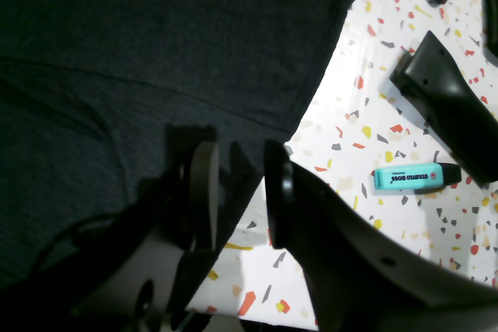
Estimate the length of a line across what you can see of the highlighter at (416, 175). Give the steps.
True span ≈ 2.4 cm
Opposite edges: (416, 164), (418, 188)
Span in pixels = √((418 - 416)² + (188 - 164)²) = 24 px
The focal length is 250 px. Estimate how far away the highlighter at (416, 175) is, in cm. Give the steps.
Distance = focal length × true span / span in pixels = 250 × 2.4 / 24 = 25.0 cm
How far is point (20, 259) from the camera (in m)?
0.164
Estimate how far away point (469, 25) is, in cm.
30.7
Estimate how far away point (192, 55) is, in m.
0.202
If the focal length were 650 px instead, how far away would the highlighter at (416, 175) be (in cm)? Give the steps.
Distance = focal length × true span / span in pixels = 650 × 2.4 / 24 = 65.0 cm
